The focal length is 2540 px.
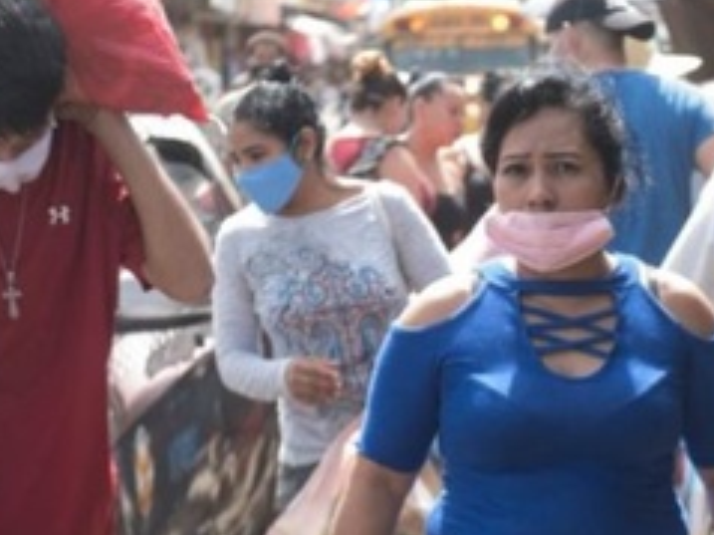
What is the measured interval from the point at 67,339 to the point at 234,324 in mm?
1762

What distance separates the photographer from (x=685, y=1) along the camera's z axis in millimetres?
15983

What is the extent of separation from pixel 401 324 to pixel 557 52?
3.43 m

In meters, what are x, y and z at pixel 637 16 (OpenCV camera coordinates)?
(0.88, -0.79, 7.97)

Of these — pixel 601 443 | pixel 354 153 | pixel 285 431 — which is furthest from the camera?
pixel 354 153

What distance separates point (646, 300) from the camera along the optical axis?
4628 millimetres

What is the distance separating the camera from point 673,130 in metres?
7.89

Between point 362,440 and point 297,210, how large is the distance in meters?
1.86

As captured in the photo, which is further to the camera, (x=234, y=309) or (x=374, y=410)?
(x=234, y=309)

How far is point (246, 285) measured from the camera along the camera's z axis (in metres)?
6.56

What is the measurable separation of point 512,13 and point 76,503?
3248 centimetres

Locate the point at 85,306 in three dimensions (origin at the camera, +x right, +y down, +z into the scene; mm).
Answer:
(-514, 73, 4853)

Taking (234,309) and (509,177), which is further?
(234,309)

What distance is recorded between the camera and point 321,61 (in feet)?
176

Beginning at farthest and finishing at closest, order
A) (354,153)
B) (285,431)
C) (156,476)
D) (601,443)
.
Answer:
(354,153) → (156,476) → (285,431) → (601,443)

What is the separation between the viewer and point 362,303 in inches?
250

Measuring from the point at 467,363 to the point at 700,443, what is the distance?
0.50 m

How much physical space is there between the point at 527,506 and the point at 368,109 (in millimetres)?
6798

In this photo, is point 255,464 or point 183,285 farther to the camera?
point 255,464

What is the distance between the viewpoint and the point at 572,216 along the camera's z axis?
4.61 metres

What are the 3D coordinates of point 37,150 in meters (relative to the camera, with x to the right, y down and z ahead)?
(-0.60, -0.22, 4.81)

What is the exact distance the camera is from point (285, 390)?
20.5 feet

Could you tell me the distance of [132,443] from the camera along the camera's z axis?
25.6 feet
